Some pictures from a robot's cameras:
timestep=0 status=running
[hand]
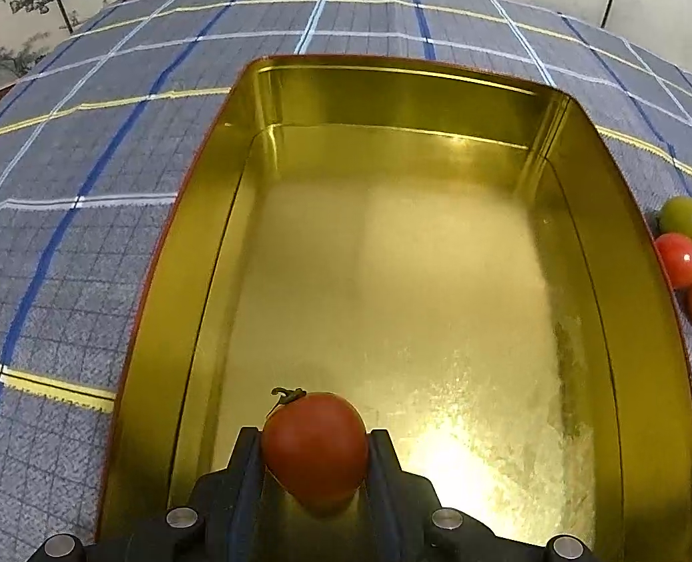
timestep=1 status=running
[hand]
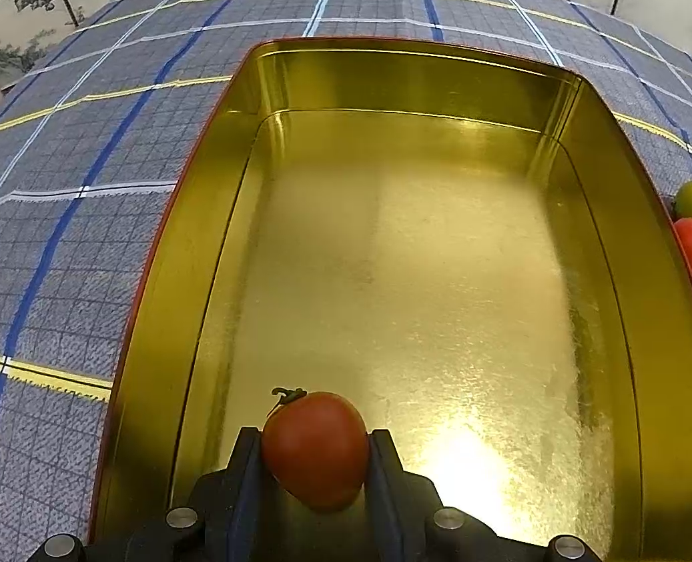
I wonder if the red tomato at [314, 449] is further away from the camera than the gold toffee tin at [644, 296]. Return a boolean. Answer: false
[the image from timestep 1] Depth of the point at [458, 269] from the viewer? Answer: 165 mm
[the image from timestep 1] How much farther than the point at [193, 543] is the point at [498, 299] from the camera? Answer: 94 mm
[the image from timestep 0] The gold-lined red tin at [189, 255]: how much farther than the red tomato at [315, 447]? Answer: 40 mm
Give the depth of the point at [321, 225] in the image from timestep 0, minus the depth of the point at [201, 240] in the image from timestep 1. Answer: 43 mm
